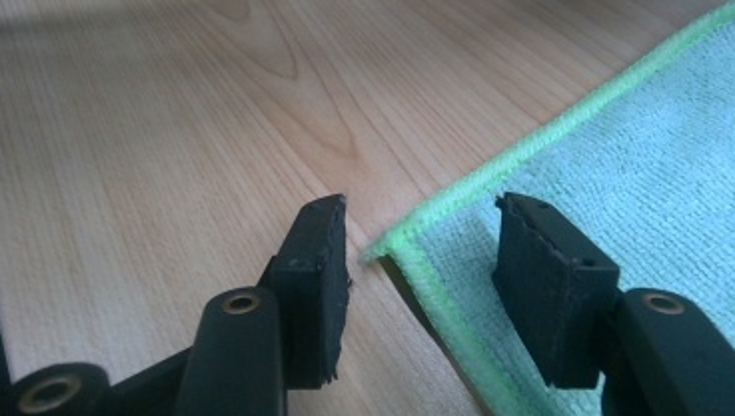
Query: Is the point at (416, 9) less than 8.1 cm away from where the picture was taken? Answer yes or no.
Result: no
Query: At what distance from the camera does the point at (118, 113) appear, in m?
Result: approximately 0.146 m
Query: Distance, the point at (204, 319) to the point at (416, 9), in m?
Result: approximately 0.145 m
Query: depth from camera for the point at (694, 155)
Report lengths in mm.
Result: approximately 126 mm
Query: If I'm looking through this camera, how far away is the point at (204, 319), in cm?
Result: approximately 6.5 cm
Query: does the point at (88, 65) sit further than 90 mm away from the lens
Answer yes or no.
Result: yes
